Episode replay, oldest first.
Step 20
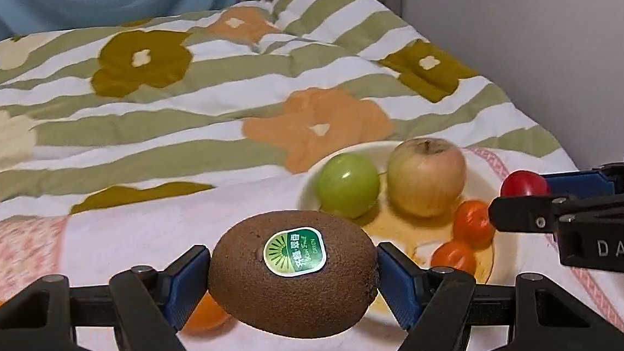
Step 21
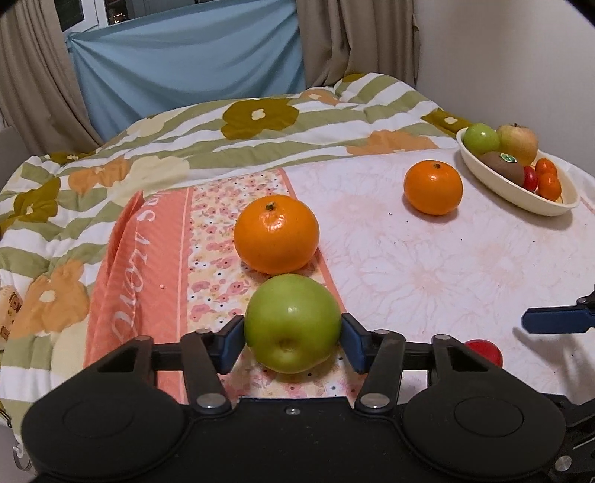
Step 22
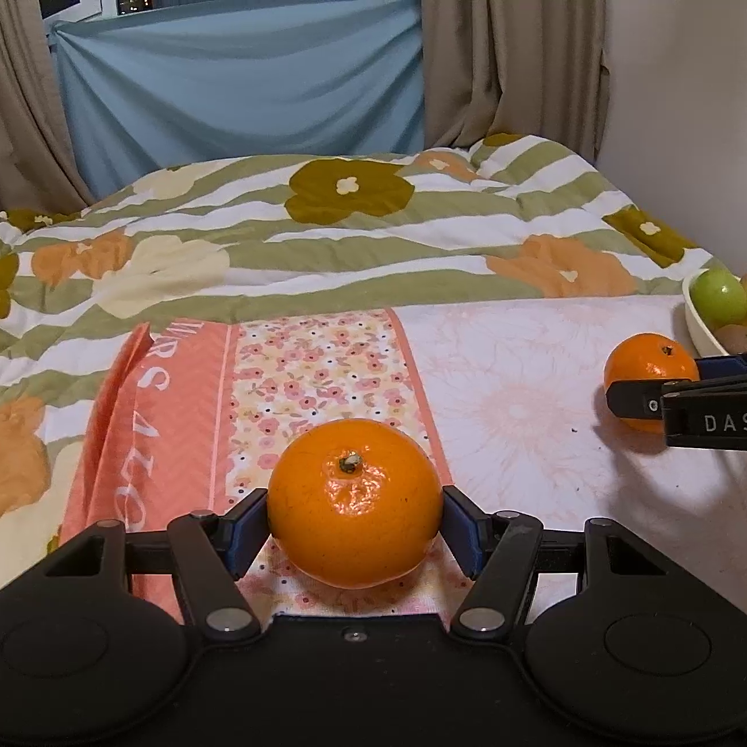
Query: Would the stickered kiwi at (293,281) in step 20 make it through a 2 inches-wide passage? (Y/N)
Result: N.
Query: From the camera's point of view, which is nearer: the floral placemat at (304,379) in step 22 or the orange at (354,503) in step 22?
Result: The orange, by the look of it.
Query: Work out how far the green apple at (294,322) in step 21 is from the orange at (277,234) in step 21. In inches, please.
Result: 2.7 inches
